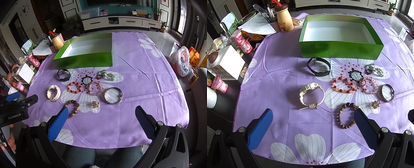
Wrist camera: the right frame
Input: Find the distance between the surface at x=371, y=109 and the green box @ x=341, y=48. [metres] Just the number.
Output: 0.200
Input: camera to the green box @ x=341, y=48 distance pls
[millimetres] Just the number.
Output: 274
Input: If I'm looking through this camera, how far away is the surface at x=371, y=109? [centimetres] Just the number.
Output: 22.6
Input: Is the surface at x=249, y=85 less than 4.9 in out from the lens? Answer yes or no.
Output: no
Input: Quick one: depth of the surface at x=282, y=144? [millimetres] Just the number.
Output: 212
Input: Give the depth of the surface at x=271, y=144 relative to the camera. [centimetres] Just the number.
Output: 21.4
